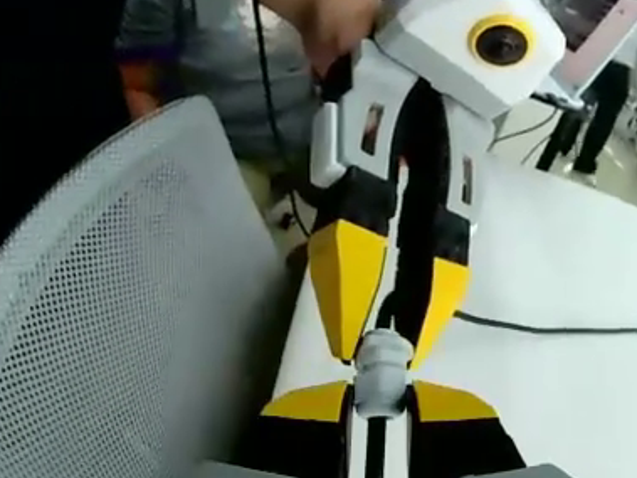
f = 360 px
Any idea how far the surface at x=257, y=169 is from the surface at x=180, y=10? I need it in m. Tell me briefly. Roughly 0.366 meters in a straight line.
Do you think the surface at x=468, y=317 or the surface at x=257, y=169 is closer to the camera? Tell me briefly. The closer one is the surface at x=468, y=317.
camera to the surface at x=342, y=180 longer than camera to the surface at x=180, y=10? Return a boolean. false
What's the depth to the surface at x=426, y=342? I need it in m. Tell me briefly. 0.133 meters or so.
Quick one: depth of the surface at x=494, y=79? I need it in m. Tell me briefly. Its depth is about 0.125 meters.
Say how far the surface at x=426, y=342 is from the surface at x=494, y=79. I need it in m. Tell me briefly. That's roughly 0.113 meters.
How far back from the lens is the surface at x=142, y=236? I need it in m. Tell me briefly. 0.214 meters, roughly.
Determine the distance from the surface at x=342, y=180 to the surface at x=468, y=317. I need it in m. Tell me briefly. It comes to 0.251 meters.
